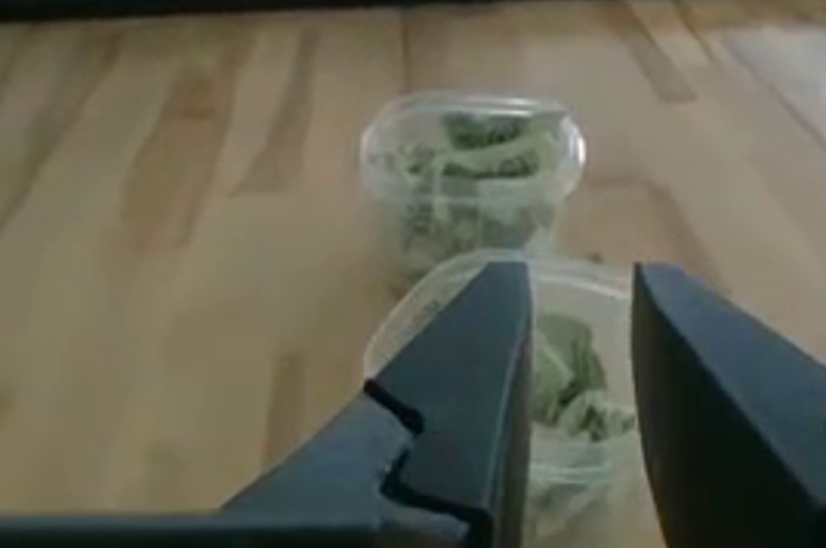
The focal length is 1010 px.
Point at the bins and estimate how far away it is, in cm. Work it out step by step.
Position in the image: (473, 177)
Edges: (373, 196), (582, 144)
Apparent span = sqrt((582 - 373)^2 + (196 - 144)^2) = 215 px
Actual span ≈ 8.6 cm
Distance = focal length * actual span / apparent span = 1010 * 8.6 / 215 = 40.4 cm
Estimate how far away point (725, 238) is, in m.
0.441
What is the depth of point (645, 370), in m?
0.097
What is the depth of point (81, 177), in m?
0.497
